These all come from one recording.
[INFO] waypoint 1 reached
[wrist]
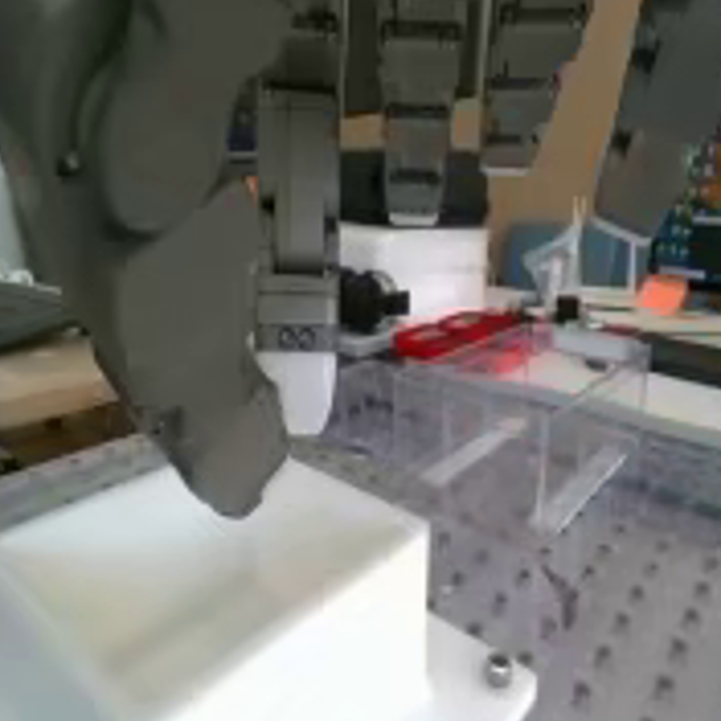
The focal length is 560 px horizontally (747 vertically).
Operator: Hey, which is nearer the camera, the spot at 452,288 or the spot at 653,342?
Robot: The spot at 653,342
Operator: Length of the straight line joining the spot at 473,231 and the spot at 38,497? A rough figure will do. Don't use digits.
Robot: One hundred nineteen centimetres
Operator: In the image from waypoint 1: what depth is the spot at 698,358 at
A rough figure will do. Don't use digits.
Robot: Eighty-six centimetres
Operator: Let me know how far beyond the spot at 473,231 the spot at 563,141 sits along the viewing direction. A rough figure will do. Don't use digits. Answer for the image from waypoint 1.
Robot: One hundred forty centimetres
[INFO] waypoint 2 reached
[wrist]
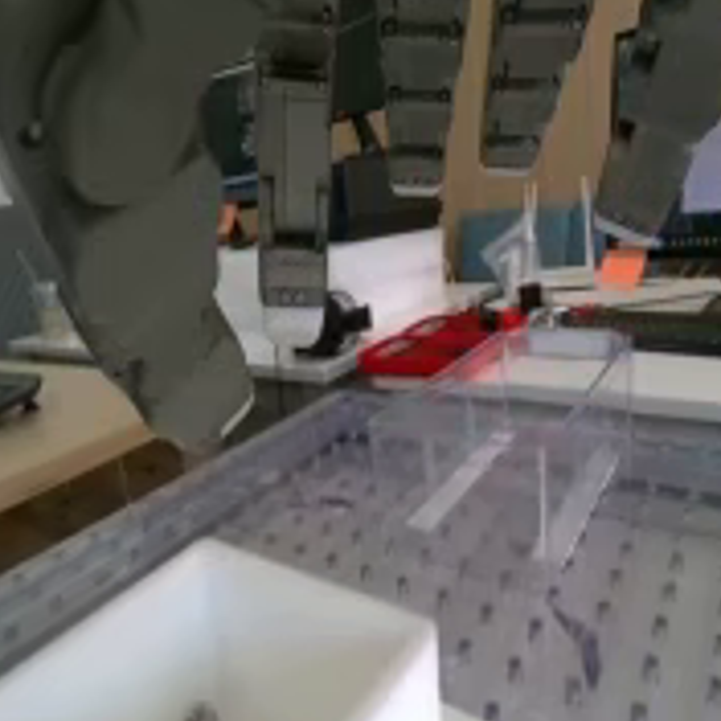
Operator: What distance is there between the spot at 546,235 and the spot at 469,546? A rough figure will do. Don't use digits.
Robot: Two hundred forty-five centimetres
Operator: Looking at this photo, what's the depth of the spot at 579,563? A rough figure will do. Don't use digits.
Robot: Twenty-nine centimetres
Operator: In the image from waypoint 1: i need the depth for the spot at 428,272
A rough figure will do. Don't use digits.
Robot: One hundred thirty-one centimetres
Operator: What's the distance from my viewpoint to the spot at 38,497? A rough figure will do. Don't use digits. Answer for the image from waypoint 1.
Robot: Thirty-seven centimetres
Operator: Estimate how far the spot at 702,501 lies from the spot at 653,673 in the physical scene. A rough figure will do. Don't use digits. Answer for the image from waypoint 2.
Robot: Fourteen centimetres
